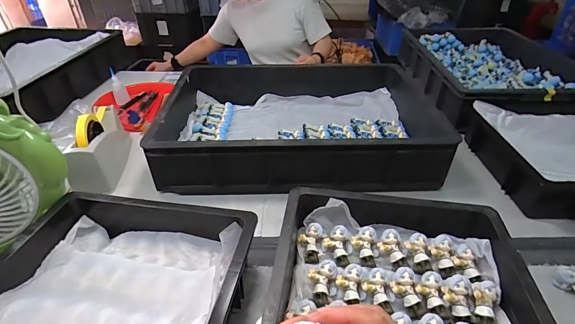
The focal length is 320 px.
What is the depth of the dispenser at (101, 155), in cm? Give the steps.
Endpoints: (103, 107), (103, 193)
Actual size ≈ 18.4 cm
Size in pixels = 193 - 107 = 86 px
Distance from the camera = focal length × actual size / size in pixels = 320 × 18.4 / 86 = 68.5 cm
